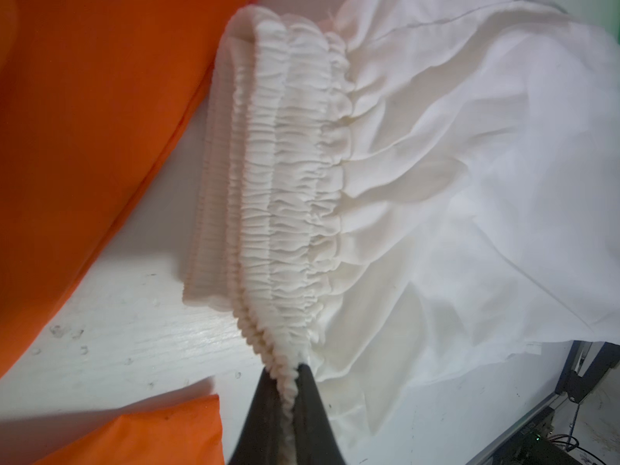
3D dist the white shorts @ <446, 181> to the surface at <132, 250>:
18.4 cm
front-most of the surface at <104, 219>, the white shorts @ <446, 181>:
The surface at <104, 219>
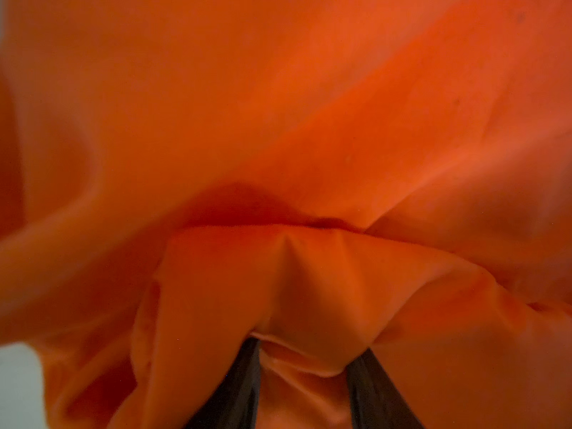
3D dist the surface at <468, 167> to the surface at <386, 360>:
7.6 cm
